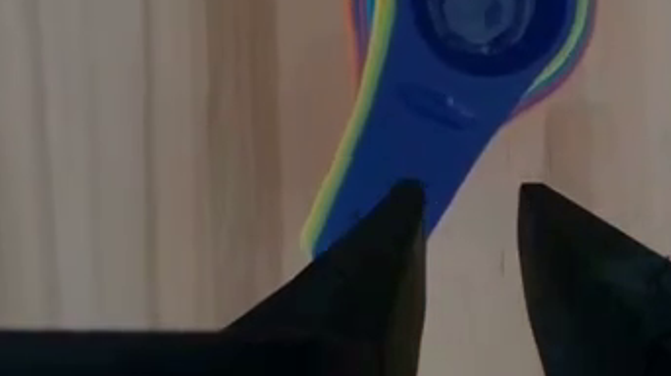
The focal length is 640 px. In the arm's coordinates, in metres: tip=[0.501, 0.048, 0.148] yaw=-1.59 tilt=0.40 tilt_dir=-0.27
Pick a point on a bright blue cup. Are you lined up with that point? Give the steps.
Bright blue cup: pixel (481, 0)
Where the gripper would land: (413, 170)
Gap right in the image: about 0.016 m
Gap up in the image: about 0.056 m
Image right, in the arm's axes = (cos(yaw), sin(yaw)) = (cos(-1.59), sin(-1.59)) = (-0.019, -1.000)
Image up, in the arm's axes = (-sin(yaw), cos(yaw)) = (1.000, -0.019)
Move = gap right * image right + gap up * image up = 0.016 * (-0.019, -1.000) + 0.056 * (1.000, -0.019) = (0.056, -0.017) m
Goal = tip + move = (0.501, 0.048) + (0.056, -0.017) = (0.557, 0.031) m
Length of the move = sqrt(0.056^2 + (-0.017)^2) = 0.059 m
Lined up (within 0.02 m)? 0.059 >= 0.02, so no
